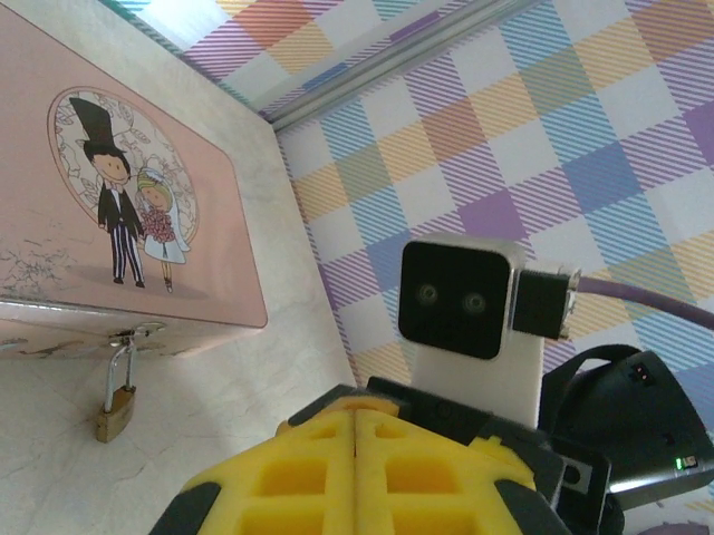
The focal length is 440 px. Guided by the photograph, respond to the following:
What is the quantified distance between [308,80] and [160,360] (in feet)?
1.971

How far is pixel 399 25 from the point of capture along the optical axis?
2.388 feet

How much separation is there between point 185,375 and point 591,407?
0.314 metres

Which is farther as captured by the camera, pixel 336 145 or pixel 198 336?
pixel 336 145

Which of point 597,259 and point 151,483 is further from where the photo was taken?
point 597,259

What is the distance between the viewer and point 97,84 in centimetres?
28.4

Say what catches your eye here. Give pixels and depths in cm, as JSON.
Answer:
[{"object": "padlock", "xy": [115, 410], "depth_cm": 27.9}, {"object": "tin", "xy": [112, 201], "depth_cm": 26.0}]

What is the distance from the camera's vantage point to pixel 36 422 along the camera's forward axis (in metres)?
0.257

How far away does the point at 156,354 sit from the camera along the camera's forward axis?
346 millimetres

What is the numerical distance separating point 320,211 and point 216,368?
1.537ft

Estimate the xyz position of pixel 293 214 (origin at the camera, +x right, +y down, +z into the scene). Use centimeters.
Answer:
(-9.7, -9.3, 74.8)

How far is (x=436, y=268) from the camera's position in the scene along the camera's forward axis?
0.158 m

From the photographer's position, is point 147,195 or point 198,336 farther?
point 198,336

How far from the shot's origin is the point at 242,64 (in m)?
0.685

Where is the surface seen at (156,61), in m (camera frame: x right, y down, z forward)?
(-0.236, -0.252, 0.528)

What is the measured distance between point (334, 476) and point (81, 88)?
0.300 meters

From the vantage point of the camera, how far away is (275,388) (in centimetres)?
50.2

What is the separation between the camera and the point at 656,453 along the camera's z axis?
0.610 ft
